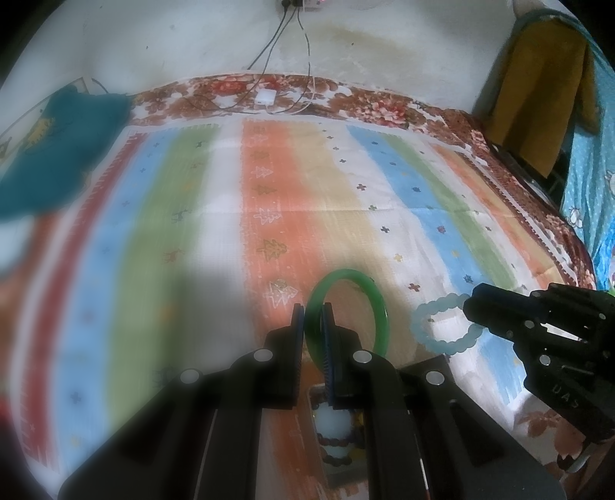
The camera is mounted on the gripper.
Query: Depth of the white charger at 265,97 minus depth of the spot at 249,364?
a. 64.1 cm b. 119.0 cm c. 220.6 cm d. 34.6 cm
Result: a. 64.1 cm
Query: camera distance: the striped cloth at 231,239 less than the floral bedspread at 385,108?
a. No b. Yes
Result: b. Yes
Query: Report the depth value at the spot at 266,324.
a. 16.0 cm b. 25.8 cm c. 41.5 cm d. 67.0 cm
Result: b. 25.8 cm
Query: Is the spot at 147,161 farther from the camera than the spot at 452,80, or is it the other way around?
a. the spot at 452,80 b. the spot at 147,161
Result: a. the spot at 452,80
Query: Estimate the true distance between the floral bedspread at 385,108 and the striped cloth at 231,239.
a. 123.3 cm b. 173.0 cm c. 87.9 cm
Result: c. 87.9 cm
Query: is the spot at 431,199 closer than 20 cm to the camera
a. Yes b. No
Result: b. No
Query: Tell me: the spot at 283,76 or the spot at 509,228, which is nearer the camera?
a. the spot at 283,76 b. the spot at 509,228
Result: b. the spot at 509,228
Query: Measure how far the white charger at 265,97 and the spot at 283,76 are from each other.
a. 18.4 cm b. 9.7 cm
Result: a. 18.4 cm
